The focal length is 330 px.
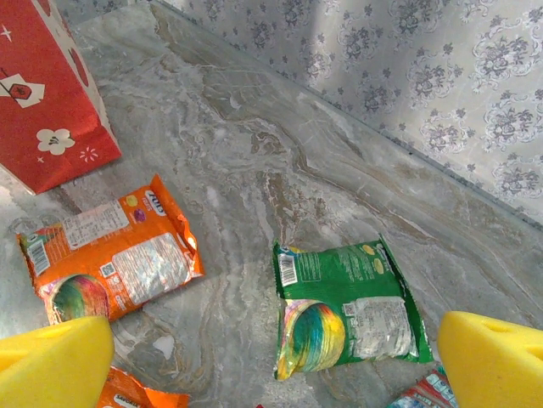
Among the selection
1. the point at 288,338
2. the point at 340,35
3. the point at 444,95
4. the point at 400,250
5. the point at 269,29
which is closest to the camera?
the point at 288,338

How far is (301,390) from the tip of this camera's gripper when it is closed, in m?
0.259

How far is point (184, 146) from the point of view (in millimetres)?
458

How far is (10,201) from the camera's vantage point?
381 mm

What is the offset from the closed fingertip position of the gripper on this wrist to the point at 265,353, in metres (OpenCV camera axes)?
(-0.008, 0.111, 0.231)

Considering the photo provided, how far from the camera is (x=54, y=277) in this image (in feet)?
1.011

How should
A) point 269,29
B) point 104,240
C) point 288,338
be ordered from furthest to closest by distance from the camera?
point 269,29 → point 104,240 → point 288,338

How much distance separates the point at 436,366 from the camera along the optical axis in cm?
33.4

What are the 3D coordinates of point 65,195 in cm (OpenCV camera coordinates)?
(-24.8, -1.1, 39.4)

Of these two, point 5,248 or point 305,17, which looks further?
point 305,17

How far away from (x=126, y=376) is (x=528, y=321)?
1.397ft

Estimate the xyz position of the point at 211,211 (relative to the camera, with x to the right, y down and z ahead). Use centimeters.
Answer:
(-7.5, 0.8, 40.7)

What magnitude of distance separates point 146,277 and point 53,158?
18.1 centimetres

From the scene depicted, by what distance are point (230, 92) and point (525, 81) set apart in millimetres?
394

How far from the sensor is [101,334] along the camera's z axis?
0.291ft

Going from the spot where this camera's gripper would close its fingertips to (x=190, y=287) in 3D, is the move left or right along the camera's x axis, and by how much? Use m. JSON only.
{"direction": "left", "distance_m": 0.088}

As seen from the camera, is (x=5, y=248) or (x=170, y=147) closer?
(x=5, y=248)

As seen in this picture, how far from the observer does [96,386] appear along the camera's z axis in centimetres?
8.6

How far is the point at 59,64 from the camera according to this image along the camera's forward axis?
0.995ft

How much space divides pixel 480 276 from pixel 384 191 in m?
0.155

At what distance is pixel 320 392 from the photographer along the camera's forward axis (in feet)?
1.019

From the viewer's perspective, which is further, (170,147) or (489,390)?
(170,147)

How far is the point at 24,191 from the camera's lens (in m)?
0.390

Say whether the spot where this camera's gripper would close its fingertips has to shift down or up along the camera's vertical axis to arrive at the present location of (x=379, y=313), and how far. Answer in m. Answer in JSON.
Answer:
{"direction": "down", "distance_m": 0.070}

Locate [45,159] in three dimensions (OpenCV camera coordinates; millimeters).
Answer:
(-253, -50, 365)

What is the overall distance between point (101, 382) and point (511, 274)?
0.469m

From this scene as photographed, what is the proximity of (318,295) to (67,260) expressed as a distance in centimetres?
24.4
